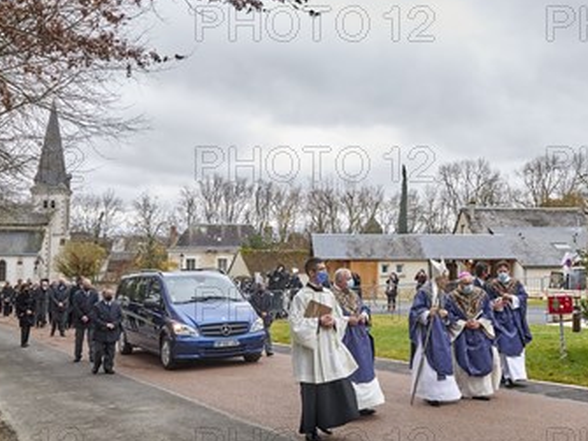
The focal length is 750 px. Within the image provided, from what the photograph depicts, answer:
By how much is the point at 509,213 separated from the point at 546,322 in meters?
48.0

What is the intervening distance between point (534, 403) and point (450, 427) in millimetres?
2321

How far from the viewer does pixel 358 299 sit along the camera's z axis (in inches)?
408

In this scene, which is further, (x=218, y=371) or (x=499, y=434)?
(x=218, y=371)

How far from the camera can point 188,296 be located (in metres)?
16.8

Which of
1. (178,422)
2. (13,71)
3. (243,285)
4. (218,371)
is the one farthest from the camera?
(243,285)

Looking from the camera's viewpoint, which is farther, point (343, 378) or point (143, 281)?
point (143, 281)

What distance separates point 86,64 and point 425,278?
23.4 ft

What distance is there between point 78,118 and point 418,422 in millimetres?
5835

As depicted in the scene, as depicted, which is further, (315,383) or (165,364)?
(165,364)

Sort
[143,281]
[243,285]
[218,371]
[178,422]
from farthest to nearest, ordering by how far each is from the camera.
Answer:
[243,285]
[143,281]
[218,371]
[178,422]

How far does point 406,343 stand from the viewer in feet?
66.9

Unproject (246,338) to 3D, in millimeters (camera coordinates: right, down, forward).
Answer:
(-974, 2468, 16024)

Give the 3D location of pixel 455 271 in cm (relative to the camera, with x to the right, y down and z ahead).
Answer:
(285, 90, 1310)

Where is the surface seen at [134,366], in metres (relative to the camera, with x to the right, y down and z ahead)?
(-3.44, 3.16, 16.84)

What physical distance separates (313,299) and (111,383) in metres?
6.58

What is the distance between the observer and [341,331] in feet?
29.8

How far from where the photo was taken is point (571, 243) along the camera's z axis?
62222 millimetres

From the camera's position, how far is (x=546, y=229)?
6618 centimetres

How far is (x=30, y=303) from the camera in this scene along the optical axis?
23847 millimetres

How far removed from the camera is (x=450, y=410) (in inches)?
405

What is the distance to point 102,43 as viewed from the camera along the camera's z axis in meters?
6.74

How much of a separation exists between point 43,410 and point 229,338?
4888 millimetres
